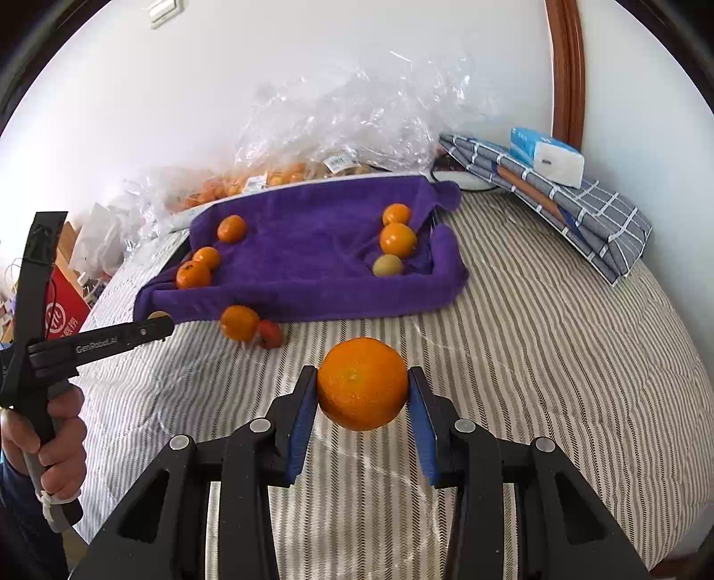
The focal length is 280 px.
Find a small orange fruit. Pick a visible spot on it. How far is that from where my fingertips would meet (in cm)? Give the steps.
Where the fingertips would meet: at (364, 379), depth ≈ 12.9 cm
Small orange fruit: at (363, 383), depth ≈ 10.0 cm
Ahead = object depth - fingertip depth = 10.0 - 12.9 = -2.9 cm
Right of the fingertips ≈ -0.1 cm
Down from the fingertips ≈ -0.7 cm
Distance = √(ahead² + right² + down²) = √((-2.9)² + (-0.1)² + (-0.7)²) = 3.0 cm
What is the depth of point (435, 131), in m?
0.32
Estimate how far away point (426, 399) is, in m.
0.09
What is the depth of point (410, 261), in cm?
25.1
